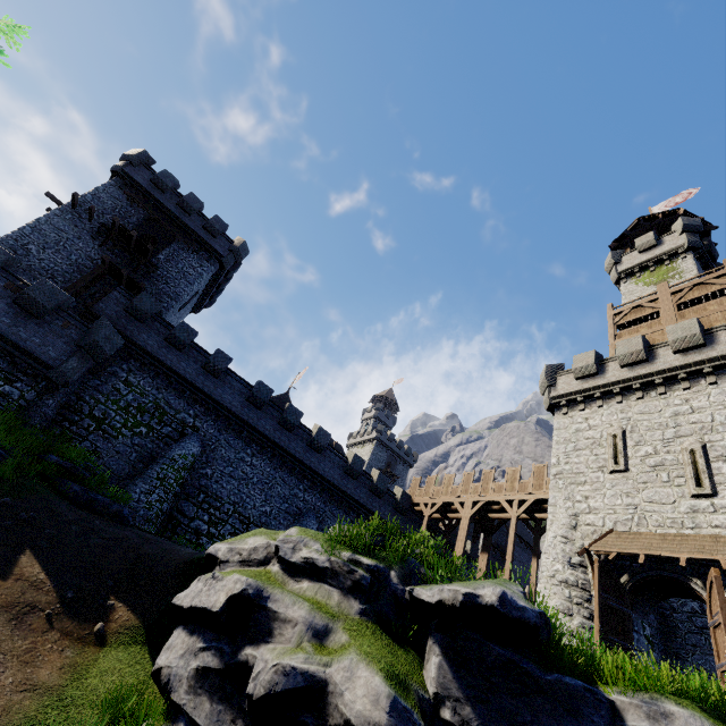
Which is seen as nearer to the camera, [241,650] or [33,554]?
[241,650]

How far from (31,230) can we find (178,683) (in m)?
28.9

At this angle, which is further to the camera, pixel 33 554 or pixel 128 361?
pixel 128 361

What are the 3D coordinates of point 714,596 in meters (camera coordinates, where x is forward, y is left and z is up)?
(12.38, -11.98, -7.95)

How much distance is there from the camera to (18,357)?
18031mm

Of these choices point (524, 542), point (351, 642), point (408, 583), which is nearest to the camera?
point (351, 642)

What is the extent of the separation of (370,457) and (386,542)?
59.3m

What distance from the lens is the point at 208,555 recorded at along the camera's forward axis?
35.7 feet

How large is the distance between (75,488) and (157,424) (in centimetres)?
790

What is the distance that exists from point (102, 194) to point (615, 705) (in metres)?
37.6

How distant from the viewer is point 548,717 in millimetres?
6762

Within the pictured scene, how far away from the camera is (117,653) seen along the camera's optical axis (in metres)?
10.1

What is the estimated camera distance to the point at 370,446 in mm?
71250

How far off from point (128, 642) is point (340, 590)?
701 cm

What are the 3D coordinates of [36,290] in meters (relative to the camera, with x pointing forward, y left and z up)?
(18.72, 16.82, 3.71)

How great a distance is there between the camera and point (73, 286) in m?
23.2

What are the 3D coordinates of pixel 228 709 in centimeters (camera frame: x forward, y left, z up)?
(744, 276, -710)

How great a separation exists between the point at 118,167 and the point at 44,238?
844 cm

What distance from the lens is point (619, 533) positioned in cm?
1620

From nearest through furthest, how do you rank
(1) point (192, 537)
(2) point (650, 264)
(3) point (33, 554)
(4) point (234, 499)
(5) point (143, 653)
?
(5) point (143, 653) → (3) point (33, 554) → (1) point (192, 537) → (4) point (234, 499) → (2) point (650, 264)

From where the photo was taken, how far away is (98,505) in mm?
16312

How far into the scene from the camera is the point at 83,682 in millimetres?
8914

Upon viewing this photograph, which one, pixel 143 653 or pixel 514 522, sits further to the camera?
pixel 514 522
